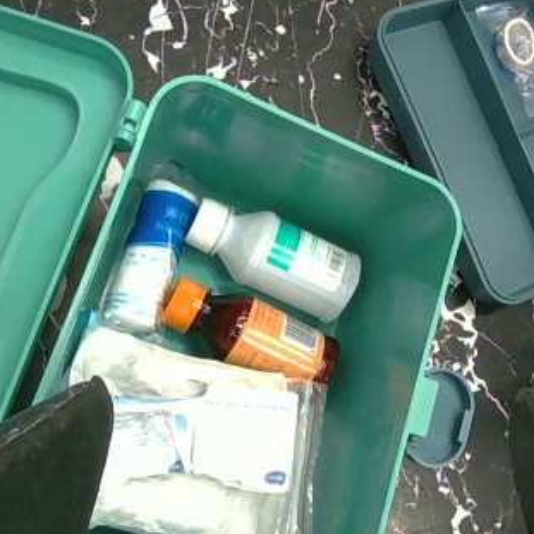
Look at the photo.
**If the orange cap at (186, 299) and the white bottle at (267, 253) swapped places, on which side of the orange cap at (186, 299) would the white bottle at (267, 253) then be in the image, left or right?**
Left

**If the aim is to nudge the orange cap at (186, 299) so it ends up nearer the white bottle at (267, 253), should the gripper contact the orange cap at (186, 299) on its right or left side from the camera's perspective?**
Left

